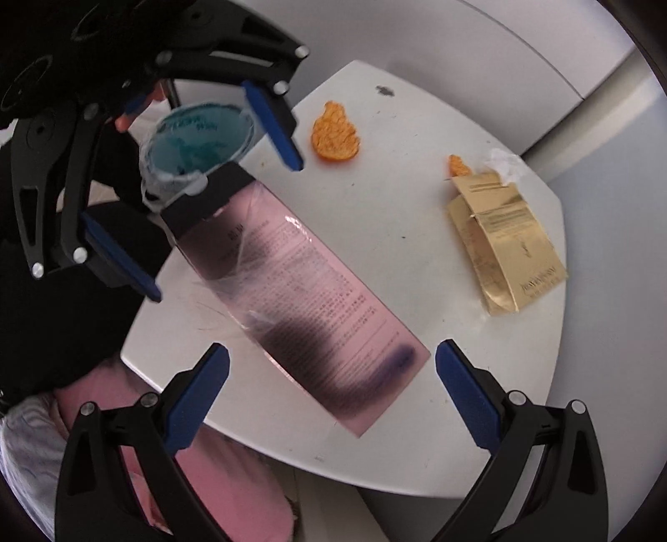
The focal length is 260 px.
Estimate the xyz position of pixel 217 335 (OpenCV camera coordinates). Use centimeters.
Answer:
(-6.6, 3.1, 13.4)

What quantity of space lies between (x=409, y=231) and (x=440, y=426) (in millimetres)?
142

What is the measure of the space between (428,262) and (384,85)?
7.96 inches

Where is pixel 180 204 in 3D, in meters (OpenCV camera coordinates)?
(-0.082, -0.041, 0.115)

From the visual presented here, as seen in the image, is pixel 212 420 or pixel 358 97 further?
pixel 358 97

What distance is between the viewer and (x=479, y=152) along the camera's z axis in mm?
214

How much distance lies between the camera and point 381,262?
16.5cm

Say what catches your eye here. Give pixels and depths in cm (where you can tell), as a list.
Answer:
- long pink box (300,300)
- small white table (417,208): 17.9 cm
- crumpled tissue (506,160)
- smaller peel (458,164): 18.9 cm
- teal bag (200,141)
- torn gold box (504,250): 14.5 cm

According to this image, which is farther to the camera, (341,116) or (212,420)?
(341,116)

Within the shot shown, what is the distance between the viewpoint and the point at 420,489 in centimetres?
13.3

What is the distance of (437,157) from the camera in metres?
0.198

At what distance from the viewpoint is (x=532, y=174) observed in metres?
0.252

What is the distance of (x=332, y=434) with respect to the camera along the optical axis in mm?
136

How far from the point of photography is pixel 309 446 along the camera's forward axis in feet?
0.431

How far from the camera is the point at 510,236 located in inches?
5.86

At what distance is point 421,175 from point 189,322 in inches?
7.83

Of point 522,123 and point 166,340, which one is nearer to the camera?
point 166,340

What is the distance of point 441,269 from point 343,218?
79 millimetres
